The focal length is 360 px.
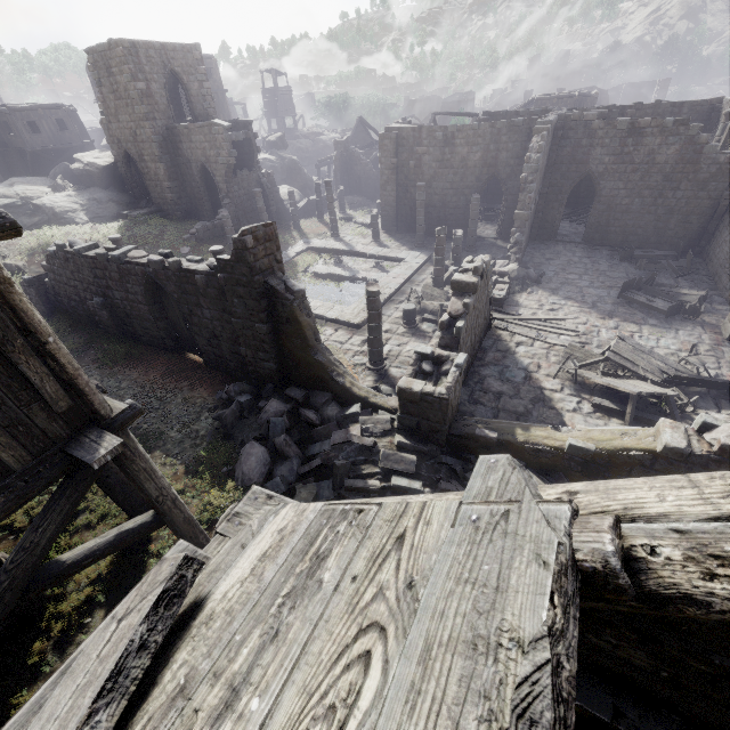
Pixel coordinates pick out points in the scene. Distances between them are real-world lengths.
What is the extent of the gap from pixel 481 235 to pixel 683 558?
2762 centimetres

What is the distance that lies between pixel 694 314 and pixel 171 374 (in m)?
21.4

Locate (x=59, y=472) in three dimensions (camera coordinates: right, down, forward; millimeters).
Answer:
(-4075, 1440, 4875)

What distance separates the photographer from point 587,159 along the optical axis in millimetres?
20703

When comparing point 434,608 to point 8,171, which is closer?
point 434,608

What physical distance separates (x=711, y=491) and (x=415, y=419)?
858 centimetres

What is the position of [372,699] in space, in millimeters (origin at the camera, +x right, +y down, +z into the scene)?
(22, 982, 1070)

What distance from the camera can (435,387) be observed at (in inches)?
355

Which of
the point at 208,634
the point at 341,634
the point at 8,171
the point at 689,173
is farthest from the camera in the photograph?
the point at 8,171

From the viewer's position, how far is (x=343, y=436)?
1001 cm

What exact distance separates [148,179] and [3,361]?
98.6 feet

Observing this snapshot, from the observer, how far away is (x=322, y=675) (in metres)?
1.22

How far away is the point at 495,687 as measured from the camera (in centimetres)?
87

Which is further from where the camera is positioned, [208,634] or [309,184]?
[309,184]

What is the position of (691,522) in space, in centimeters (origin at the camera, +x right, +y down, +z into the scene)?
(101, 49, 112)

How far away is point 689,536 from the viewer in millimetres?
1118

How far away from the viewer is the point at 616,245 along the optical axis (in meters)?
22.4

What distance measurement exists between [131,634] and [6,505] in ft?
14.2

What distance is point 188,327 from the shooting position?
13.9 m

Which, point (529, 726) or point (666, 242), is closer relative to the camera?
point (529, 726)

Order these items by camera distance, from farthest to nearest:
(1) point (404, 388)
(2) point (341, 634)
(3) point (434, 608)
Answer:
(1) point (404, 388) > (2) point (341, 634) > (3) point (434, 608)

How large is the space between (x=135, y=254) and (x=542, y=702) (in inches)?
592

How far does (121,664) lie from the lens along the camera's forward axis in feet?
5.10
